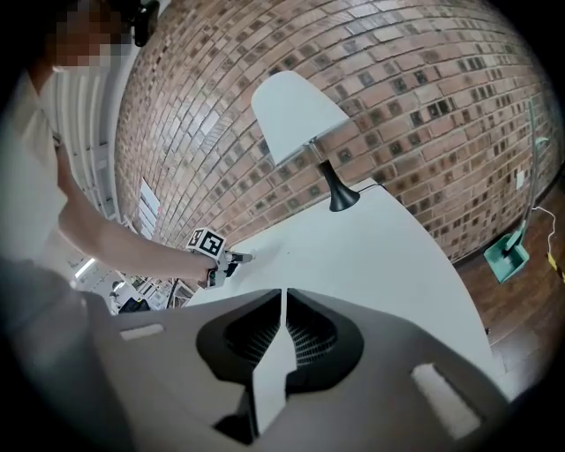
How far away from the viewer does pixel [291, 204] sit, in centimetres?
It's roughly 54.5 cm from the lens.
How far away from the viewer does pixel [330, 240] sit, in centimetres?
It's roughly 27.8 cm from the lens.
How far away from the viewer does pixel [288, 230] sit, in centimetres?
It's roughly 46.6 cm from the lens.
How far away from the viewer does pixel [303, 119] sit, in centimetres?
It's roughly 21.6 cm from the lens.
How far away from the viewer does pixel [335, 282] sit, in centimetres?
It's roughly 18.7 cm from the lens.
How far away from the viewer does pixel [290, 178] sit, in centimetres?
It's roughly 48.9 cm from the lens.
